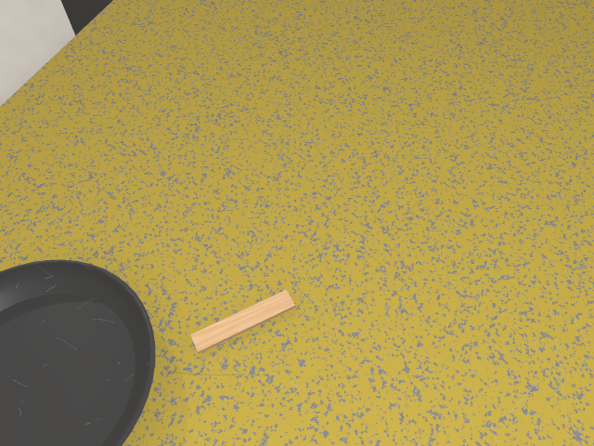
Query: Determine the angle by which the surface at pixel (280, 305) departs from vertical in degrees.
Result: 89°
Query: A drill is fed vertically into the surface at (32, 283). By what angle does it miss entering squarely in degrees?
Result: 40°
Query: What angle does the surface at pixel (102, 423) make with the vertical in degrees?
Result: 90°
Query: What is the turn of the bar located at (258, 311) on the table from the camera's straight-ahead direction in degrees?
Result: 63°
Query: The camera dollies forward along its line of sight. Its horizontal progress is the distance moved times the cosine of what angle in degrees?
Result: 55°
